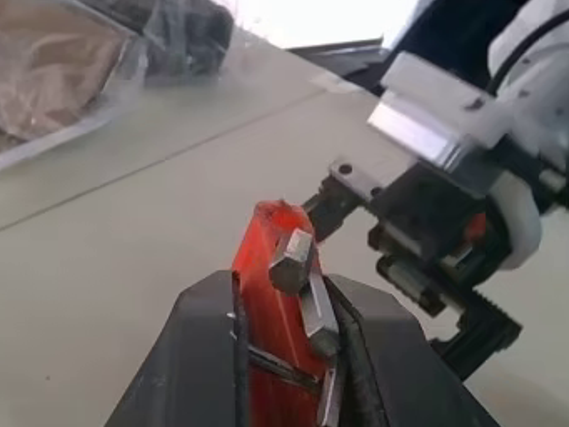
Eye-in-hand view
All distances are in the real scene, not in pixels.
| the spot at x=202, y=84 ↔ the spot at x=64, y=15 distance | 16.7 cm. |
| closer to camera (the spot at x=513, y=249 vs the spot at x=64, y=15) | The spot at x=513, y=249. |
| the spot at x=327, y=184 range from camera | 28.1 cm. |
| depth of the spot at x=202, y=84 | 62.8 cm. |
| camera depth of the spot at x=433, y=162 | 23.2 cm. |
| line length the spot at x=327, y=184 to the spot at x=513, y=249 | 7.7 cm. |
| the spot at x=319, y=387 depth value | 7.8 cm. |
